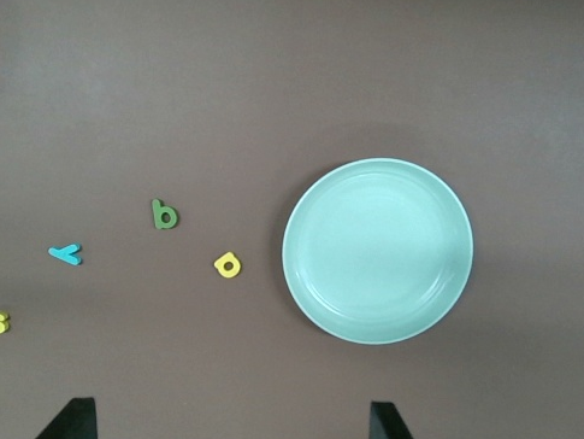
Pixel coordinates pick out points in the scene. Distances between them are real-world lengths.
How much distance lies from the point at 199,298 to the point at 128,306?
83 millimetres

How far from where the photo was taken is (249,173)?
502mm

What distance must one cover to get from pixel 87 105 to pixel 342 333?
36.9 centimetres

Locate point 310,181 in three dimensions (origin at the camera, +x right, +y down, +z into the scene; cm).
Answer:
(1.9, -4.0, 50.5)

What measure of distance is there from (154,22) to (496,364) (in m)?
0.529

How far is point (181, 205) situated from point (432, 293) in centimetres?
29.1

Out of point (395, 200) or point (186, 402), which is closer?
point (395, 200)

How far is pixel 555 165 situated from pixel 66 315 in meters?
0.564

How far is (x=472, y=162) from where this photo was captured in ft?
1.654

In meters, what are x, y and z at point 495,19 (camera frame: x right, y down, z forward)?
(0.204, -0.200, 0.486)

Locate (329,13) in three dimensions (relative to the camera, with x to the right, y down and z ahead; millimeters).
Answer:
(37, -207, 482)

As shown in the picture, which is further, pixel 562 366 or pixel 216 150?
pixel 562 366

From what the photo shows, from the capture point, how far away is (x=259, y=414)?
0.540 metres

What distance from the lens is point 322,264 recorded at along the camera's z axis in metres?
0.510

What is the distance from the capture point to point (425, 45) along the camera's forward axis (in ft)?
1.601

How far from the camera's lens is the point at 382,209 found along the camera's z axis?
1.649 ft

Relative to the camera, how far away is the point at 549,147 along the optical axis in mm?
503

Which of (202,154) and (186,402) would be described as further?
(186,402)

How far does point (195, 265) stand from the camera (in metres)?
0.515

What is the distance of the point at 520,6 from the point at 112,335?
560 millimetres

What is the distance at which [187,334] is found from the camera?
0.526 m
